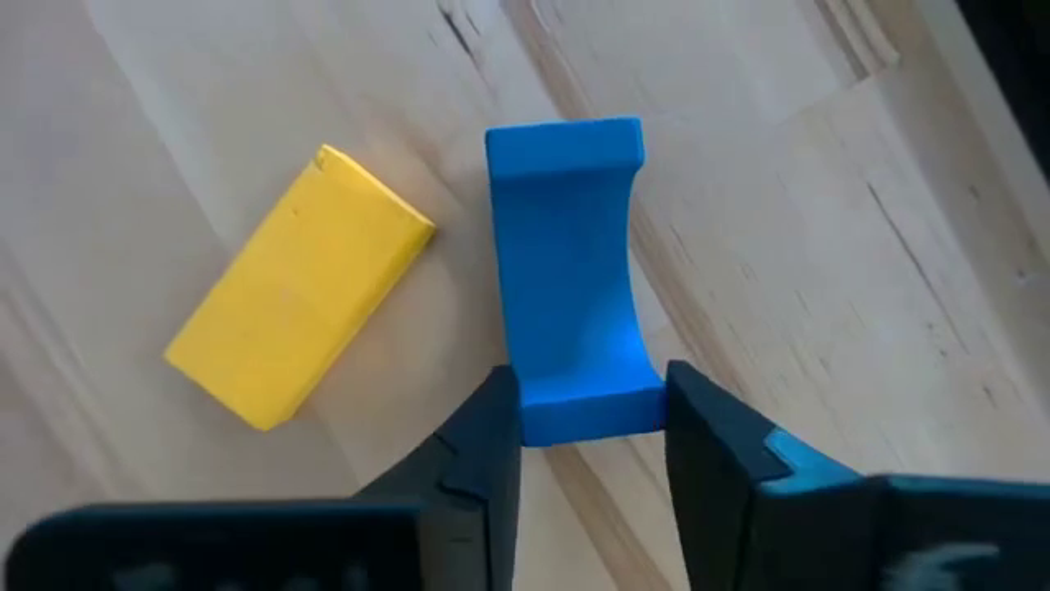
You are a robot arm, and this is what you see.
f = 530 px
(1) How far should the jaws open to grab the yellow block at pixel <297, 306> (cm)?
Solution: about 3.1 cm
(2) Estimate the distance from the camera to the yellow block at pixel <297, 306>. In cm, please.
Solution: about 11.7 cm
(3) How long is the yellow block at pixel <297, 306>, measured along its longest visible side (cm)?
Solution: about 6.0 cm
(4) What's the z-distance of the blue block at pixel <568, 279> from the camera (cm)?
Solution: about 10.6 cm
